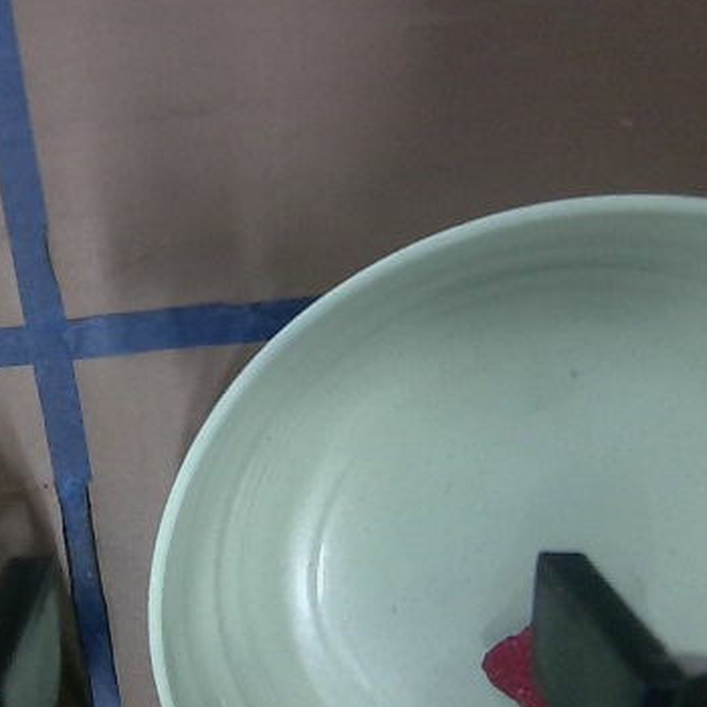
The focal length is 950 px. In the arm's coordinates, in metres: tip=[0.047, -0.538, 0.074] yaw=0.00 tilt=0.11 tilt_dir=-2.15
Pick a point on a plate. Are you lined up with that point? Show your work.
Plate: at (613, 380)
Spot straight below the gripper: (299, 445)
Offset right in the picture ≈ 0.070 m
Offset up in the picture ≈ 0.015 m
Picture right, in the arm's axes = (cos(yaw), sin(yaw)) = (cos(0.00), sin(0.00)) = (1.000, 0.000)
Picture up, in the arm's axes = (-sin(yaw), cos(yaw)) = (0.000, 1.000)
Move = offset right · picture right + offset up · picture up = 0.070 · (1.000, 0.000) + 0.015 · (0.000, 1.000) = (0.070, 0.015) m
New position = tip + move = (0.047, -0.538) + (0.070, 0.015) = (0.117, -0.523) m
Distance to move = √(0.070² + 0.015²) = 0.072 m
Lined up (within 0.02 m)? 0.072 ≥ 0.02, so no
